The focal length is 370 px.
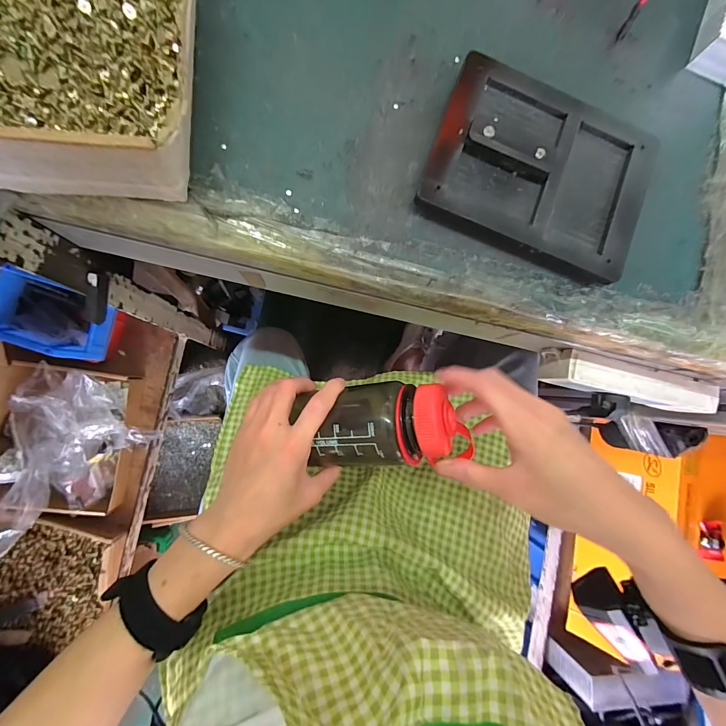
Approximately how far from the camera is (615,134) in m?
0.278

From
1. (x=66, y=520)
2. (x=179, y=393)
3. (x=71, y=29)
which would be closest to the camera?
(x=71, y=29)

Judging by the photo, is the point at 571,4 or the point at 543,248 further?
the point at 571,4

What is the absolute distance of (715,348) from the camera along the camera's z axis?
0.299 meters

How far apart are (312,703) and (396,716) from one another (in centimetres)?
5.5

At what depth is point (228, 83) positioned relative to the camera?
0.263 meters

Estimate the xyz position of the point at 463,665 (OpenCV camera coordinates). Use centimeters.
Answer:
(5.5, 16.5, 20.2)

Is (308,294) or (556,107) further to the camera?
(308,294)

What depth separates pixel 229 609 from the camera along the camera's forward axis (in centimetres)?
33.9

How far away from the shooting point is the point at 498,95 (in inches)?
10.74

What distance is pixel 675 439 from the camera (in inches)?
18.81

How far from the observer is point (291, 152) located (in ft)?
0.877

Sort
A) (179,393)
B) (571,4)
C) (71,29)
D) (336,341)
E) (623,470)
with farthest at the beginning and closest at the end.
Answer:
(336,341) > (179,393) > (623,470) > (571,4) > (71,29)

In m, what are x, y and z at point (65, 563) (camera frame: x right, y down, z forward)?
(-0.451, 0.303, 0.561)

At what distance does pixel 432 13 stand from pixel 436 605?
1.724 ft

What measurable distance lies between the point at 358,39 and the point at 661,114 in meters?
0.252

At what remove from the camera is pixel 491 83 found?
0.887ft

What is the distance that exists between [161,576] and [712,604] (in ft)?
1.146

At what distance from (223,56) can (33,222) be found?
0.197 metres

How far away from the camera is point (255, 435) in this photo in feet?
0.961

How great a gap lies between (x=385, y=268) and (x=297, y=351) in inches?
14.57

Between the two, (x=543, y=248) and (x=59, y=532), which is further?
(x=59, y=532)

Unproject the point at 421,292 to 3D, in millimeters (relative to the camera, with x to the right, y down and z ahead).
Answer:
(44, -53, 278)
